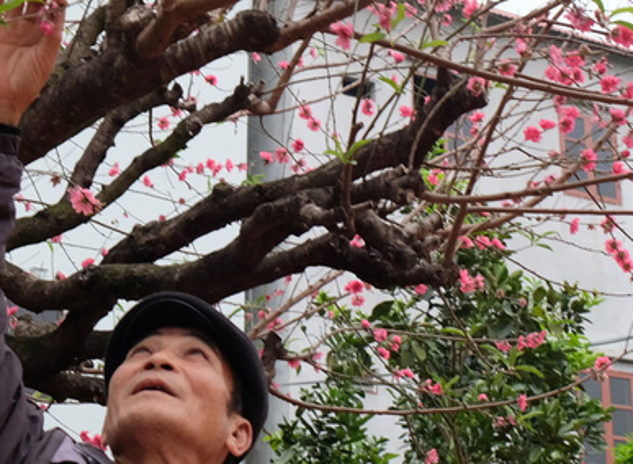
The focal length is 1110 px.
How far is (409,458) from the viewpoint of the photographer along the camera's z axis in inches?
224

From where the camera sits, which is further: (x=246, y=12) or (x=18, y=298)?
(x=18, y=298)

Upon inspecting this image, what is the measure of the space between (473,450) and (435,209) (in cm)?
162

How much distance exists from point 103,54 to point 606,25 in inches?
57.7

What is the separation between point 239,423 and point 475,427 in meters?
3.09

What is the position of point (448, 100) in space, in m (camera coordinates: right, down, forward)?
(0.34, -0.34, 2.88)

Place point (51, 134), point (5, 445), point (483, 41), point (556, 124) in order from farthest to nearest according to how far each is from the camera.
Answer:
point (556, 124), point (483, 41), point (51, 134), point (5, 445)

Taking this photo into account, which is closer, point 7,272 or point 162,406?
point 162,406

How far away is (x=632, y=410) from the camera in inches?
399

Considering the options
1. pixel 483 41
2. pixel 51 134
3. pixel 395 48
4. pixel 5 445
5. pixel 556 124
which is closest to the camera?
pixel 5 445

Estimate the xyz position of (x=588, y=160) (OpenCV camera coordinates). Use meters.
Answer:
(0.88, -0.23, 3.68)

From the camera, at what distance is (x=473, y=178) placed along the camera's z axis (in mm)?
3099

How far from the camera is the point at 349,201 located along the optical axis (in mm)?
2848

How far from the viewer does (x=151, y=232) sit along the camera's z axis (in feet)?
11.3

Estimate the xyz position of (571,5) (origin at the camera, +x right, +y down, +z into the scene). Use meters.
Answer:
(0.77, -0.69, 3.38)

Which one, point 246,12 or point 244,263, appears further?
point 244,263

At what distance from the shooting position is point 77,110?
109 inches

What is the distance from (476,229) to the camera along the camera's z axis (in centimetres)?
378

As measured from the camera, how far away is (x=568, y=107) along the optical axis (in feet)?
13.6

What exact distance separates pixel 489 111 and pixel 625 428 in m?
3.39

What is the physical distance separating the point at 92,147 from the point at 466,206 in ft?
5.23

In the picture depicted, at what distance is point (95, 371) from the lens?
420cm

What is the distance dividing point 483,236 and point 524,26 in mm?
1536
